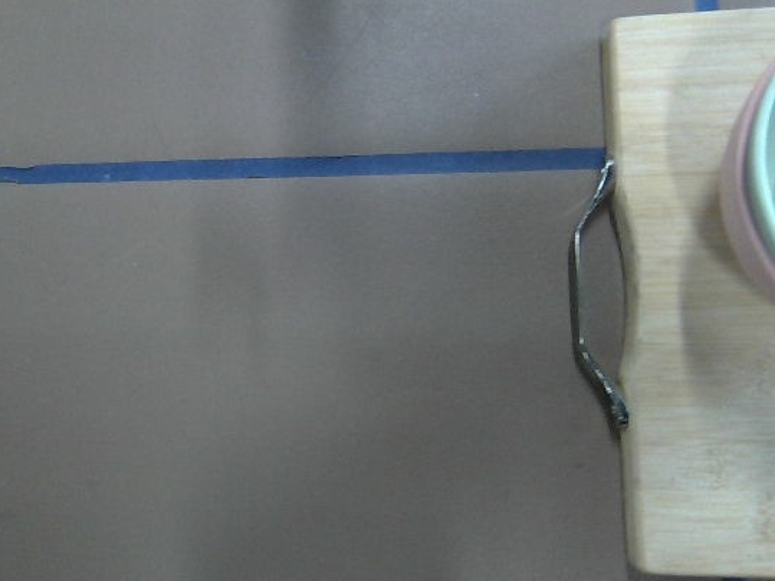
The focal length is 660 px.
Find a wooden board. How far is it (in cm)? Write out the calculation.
Pixel: (696, 376)
Edge pixels: (690, 15), (690, 574)
Size in the image = 574 − 15 = 559 px
Actual size ≈ 24.0 cm
Depth = focal length × actual size ÷ size in the image = 660 × 24.0 ÷ 559 = 28.3 cm
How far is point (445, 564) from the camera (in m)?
0.299
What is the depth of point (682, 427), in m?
0.278
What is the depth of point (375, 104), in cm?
32.8
